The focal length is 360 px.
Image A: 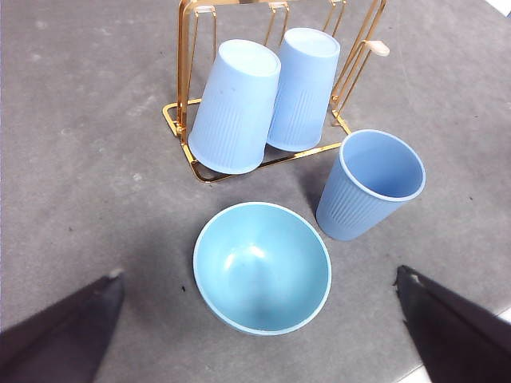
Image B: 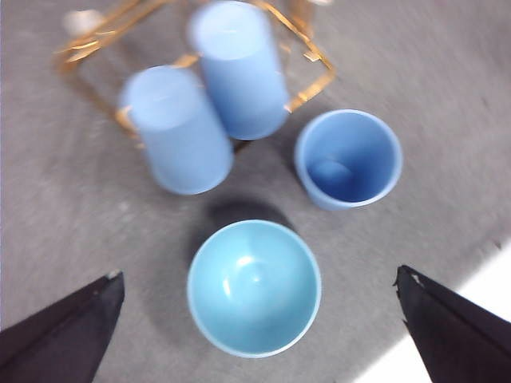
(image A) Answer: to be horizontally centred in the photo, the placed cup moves left.
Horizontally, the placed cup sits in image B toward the right.
